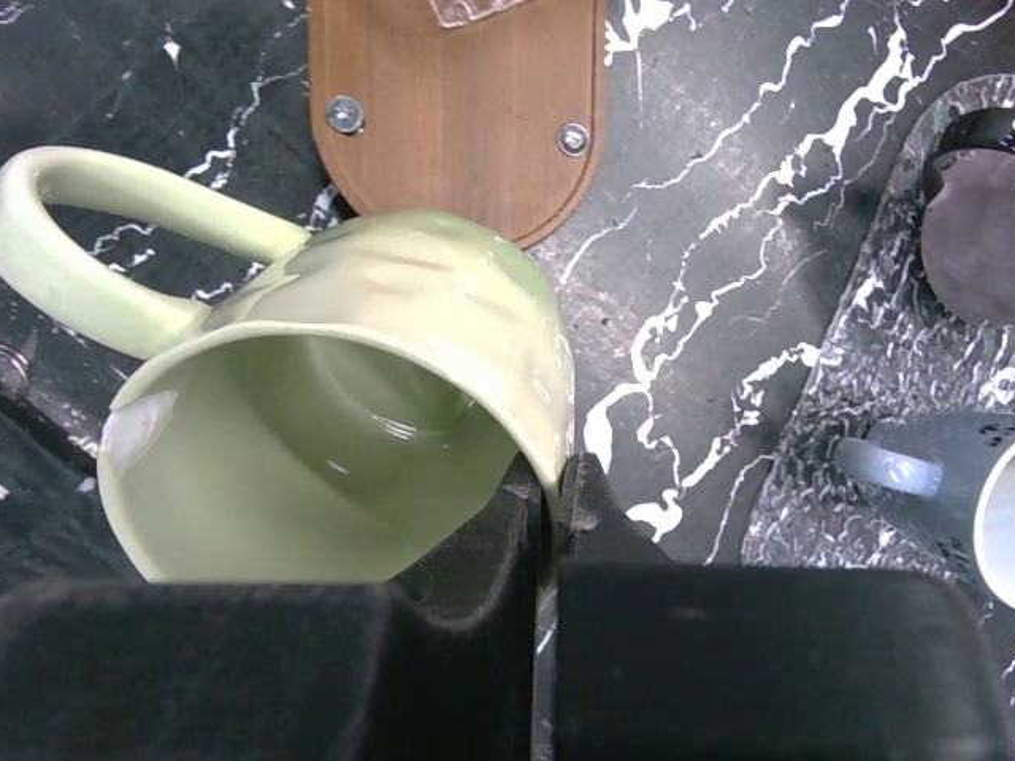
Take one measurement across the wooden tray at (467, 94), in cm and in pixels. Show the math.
Physical size: about 9.9 cm
Edges: (313, 123), (603, 123)
Apparent size = 603 - 313 = 290 px
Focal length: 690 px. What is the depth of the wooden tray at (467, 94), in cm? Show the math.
Distance = focal length * physical size / apparent size = 690 * 9.9 / 290 = 23.6 cm
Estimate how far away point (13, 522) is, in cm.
24.5
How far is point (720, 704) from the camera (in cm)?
3.0
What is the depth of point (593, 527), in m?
0.10
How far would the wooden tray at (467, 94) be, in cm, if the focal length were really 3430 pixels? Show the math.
Distance = focal length * physical size / apparent size = 3430 * 9.9 / 290 = 117.1 cm
